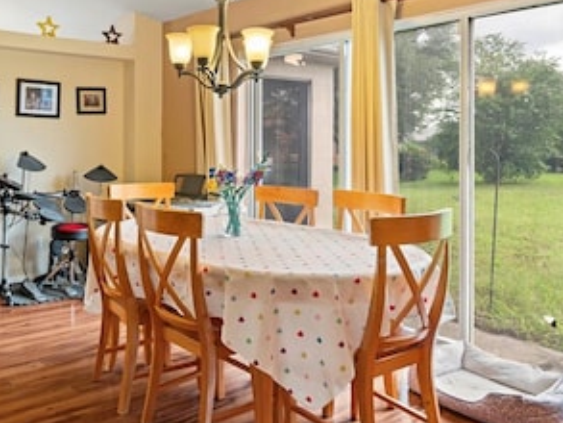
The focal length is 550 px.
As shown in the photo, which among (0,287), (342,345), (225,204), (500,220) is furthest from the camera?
(0,287)

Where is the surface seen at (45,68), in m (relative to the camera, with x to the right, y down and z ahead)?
(-2.21, -1.33, 4.72)

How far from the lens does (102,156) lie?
17.2 feet

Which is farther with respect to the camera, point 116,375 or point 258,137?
point 258,137

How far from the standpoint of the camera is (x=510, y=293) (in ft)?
11.2

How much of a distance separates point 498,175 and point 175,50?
1945 mm

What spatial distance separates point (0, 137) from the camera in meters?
4.54

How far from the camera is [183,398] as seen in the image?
8.91 feet

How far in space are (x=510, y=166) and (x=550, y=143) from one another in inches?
8.9

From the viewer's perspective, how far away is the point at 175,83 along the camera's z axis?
5186 mm

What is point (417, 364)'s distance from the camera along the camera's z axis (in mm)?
2323

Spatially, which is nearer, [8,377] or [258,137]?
[8,377]

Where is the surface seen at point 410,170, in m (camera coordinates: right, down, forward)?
(0.78, -0.28, 3.67)

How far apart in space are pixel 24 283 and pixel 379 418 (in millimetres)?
3097

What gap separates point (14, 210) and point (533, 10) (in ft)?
12.9

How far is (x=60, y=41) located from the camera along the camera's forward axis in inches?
182

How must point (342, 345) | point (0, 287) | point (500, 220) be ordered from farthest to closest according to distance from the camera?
point (0, 287) > point (500, 220) > point (342, 345)

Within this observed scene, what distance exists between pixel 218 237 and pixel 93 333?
141 centimetres

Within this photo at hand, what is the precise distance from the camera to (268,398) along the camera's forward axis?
214 centimetres

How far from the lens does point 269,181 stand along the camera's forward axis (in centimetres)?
474

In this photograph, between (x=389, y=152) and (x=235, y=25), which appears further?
(x=235, y=25)

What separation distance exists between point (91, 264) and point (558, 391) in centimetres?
224

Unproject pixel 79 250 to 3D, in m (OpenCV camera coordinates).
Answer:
(-1.76, 0.34, 4.62)
